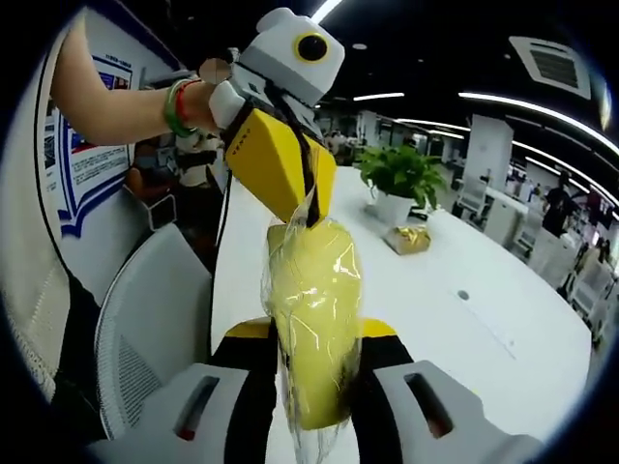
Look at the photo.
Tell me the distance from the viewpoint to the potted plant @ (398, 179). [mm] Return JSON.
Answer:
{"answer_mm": 623}
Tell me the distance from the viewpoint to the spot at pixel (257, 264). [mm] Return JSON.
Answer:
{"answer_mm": 515}
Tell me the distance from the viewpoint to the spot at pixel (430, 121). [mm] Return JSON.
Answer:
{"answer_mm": 4161}
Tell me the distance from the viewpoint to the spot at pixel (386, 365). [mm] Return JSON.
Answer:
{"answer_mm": 60}
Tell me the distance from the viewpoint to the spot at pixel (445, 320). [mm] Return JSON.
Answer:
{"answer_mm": 356}
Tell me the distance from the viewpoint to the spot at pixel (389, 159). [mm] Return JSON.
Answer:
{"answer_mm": 671}
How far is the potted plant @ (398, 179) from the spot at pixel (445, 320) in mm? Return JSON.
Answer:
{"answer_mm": 459}
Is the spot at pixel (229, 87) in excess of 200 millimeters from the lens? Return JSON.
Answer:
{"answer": false}
